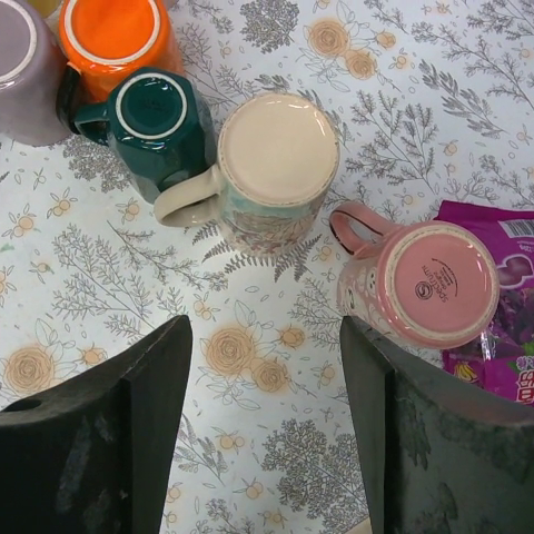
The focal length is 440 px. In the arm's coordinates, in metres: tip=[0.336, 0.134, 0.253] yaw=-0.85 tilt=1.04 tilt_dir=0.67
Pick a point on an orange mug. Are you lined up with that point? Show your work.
Orange mug: at (111, 38)
Where the gripper would land if lowered straight down: (245, 339)
Error right in the picture ≈ -0.102 m
Error up in the picture ≈ 0.222 m
Picture right, in the arm's axes = (cos(yaw), sin(yaw)) = (cos(-0.85), sin(-0.85)) = (0.660, -0.751)
Picture up, in the arm's axes = (-sin(yaw), cos(yaw)) = (0.751, 0.660)
Move = error right × picture right + error up × picture up = -0.102 × (0.660, -0.751) + 0.222 × (0.751, 0.660) = (0.099, 0.223) m
Goal = tip + move = (0.336, 0.134) + (0.099, 0.223) = (0.435, 0.357) m
Length of the move = √(0.099² + 0.223²) = 0.244 m
Lined up (within 0.02 m)? 0.244 ≥ 0.02, so no
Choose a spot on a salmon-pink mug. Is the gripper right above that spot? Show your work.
Salmon-pink mug: at (421, 280)
Where the gripper would land if lowered straight down: (245, 339)
Error right in the picture ≈ 0.112 m
Error up in the picture ≈ 0.036 m
Picture right, in the arm's axes = (cos(yaw), sin(yaw)) = (cos(-0.85), sin(-0.85)) = (0.660, -0.751)
Picture up, in the arm's axes = (-sin(yaw), cos(yaw)) = (0.751, 0.660)
Move = error right × picture right + error up × picture up = 0.112 × (0.660, -0.751) + 0.036 × (0.751, 0.660) = (0.101, -0.060) m
Goal = tip + move = (0.336, 0.134) + (0.101, -0.060) = (0.437, 0.074) m
Length of the move = √(0.101² + (-0.060)²) = 0.117 m
Lined up (within 0.02 m)? 0.117 ≥ 0.02, so no
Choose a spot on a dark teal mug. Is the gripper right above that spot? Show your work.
Dark teal mug: at (154, 121)
Where the gripper would land if lowered straight down: (245, 339)
Error right in the picture ≈ -0.063 m
Error up in the picture ≈ 0.140 m
Picture right, in the arm's axes = (cos(yaw), sin(yaw)) = (cos(-0.85), sin(-0.85)) = (0.660, -0.751)
Picture up, in the arm's axes = (-sin(yaw), cos(yaw)) = (0.751, 0.660)
Move = error right × picture right + error up × picture up = -0.063 × (0.660, -0.751) + 0.140 × (0.751, 0.660) = (0.064, 0.140) m
Goal = tip + move = (0.336, 0.134) + (0.064, 0.140) = (0.400, 0.274) m
Length of the move = √(0.064² + 0.140²) = 0.154 m
Lined up (within 0.02 m)? 0.154 ≥ 0.02, so no
